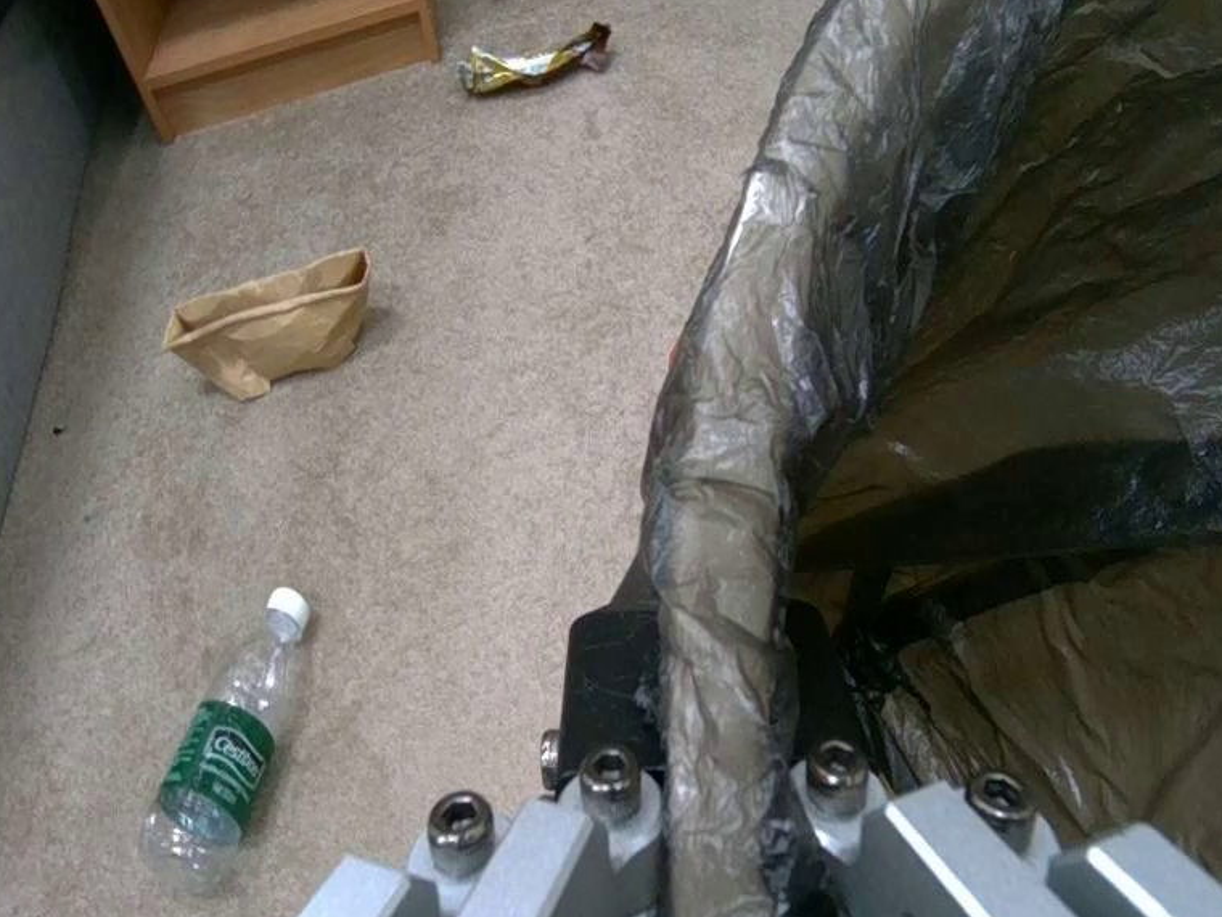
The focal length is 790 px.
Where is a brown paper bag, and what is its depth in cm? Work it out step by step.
Pixel: (278, 325)
Opposite edges: (186, 360), (364, 304)
Size in pixels = √((364 - 186)² + (360 - 304)²) = 187 px
True size ≈ 16.8 cm
Depth = focal length × true size / size in pixels = 790 × 16.8 / 187 = 71.0 cm
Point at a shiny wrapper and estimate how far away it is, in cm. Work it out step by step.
Pixel: (487, 73)
Opposite edges: (458, 76), (605, 46)
Size in pixels = √((605 - 458)² + (76 - 46)²) = 150 px
True size ≈ 18.3 cm
Depth = focal length × true size / size in pixels = 790 × 18.3 / 150 = 96.4 cm
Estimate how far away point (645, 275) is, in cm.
76.7
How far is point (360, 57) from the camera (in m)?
1.007
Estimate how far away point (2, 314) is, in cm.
74.9
